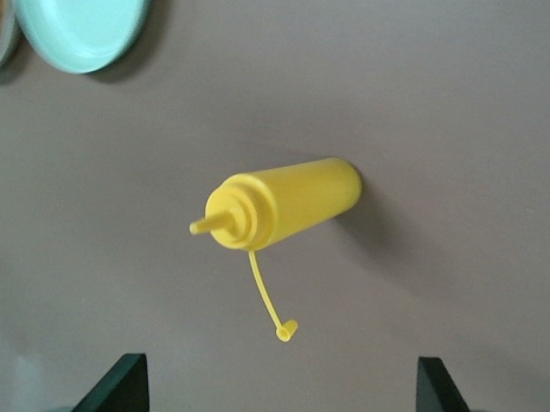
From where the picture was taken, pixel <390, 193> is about 0.369 meters away.
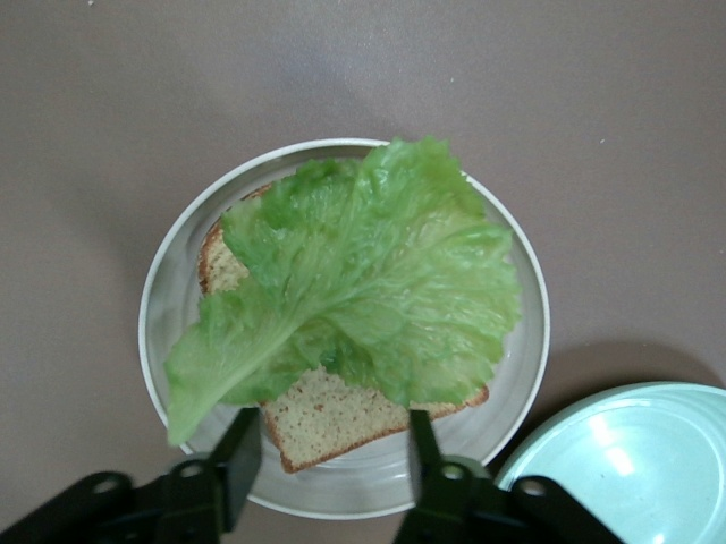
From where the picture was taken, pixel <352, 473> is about 0.249 meters away.
